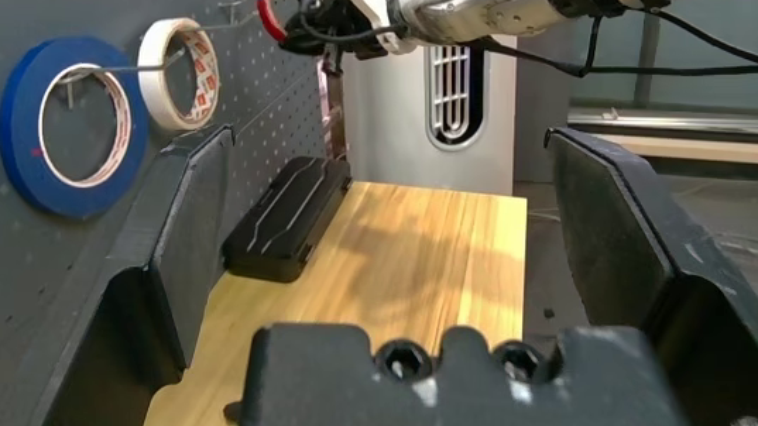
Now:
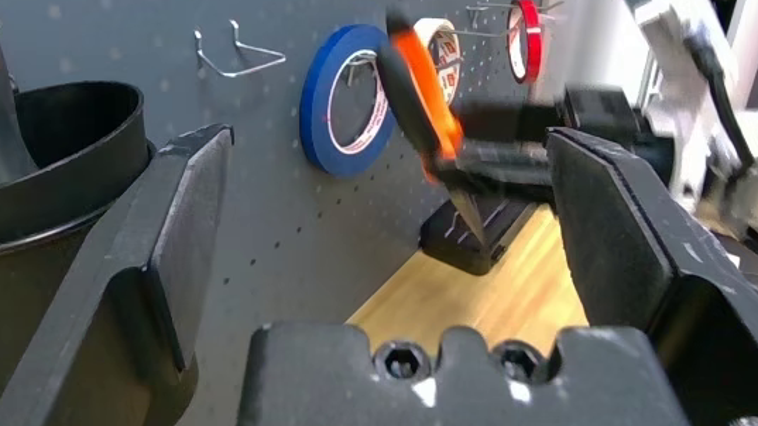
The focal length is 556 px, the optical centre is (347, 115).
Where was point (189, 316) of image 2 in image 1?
on the gripper
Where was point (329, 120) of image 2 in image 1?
[45, 152]
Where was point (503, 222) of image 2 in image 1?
[307, 219]
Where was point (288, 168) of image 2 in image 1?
[2, 221]
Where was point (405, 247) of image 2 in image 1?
[206, 273]
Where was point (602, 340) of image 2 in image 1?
on the gripper
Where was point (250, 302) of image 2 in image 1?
out of view
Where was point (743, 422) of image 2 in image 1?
on the gripper
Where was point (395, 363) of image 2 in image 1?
on the gripper
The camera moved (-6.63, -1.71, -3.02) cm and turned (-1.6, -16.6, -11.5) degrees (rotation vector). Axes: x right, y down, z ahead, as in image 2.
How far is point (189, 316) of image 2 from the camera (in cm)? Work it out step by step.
Same point in image 1: it moves with the camera, so can't triangulate
Estimated depth ≈ 9.1 cm
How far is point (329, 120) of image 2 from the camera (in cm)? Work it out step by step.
Same point in image 1: (45, 152)
Lens distortion: small
Corrected for the turn = (45, 152) rotated by (1.6, 16.6, 11.5) degrees = (229, 94)
Disparity in x = 229 − 329 = -100 px
Pixels from centre = 229 − 347 = -118 px
Depth = (focal length × move right − pixels from centre × move ahead) ÷ disparity = (556 × (-6.63) − (-118) × (-3.02)) ÷ (-100) = (-3686.28 − 356.36) ÷ (-100) = -4042.64 ÷ (-100) = 40.4 cm
